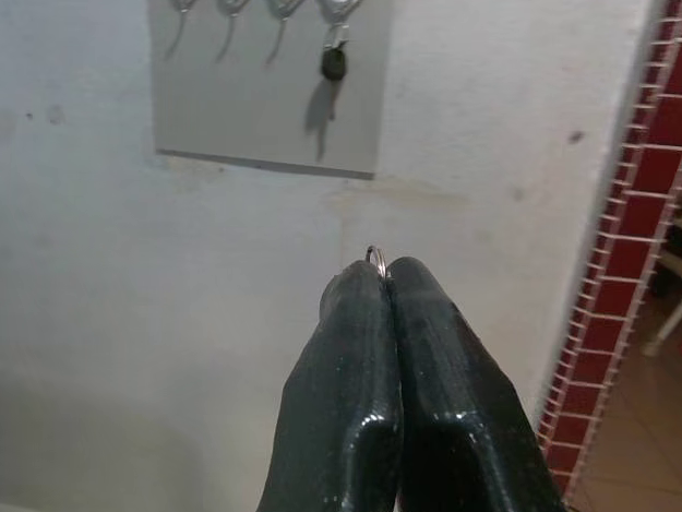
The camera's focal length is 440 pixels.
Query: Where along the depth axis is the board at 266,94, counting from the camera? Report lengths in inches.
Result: The board at 266,94 sits about 20.5 inches away.
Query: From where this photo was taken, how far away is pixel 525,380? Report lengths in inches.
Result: 24.3 inches, roughly.
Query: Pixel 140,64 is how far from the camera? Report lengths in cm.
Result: Maybe 53.5 centimetres.
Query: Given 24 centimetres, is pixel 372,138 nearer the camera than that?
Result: No
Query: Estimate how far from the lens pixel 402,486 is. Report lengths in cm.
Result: Around 6.1 centimetres.
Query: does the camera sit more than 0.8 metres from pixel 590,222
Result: No
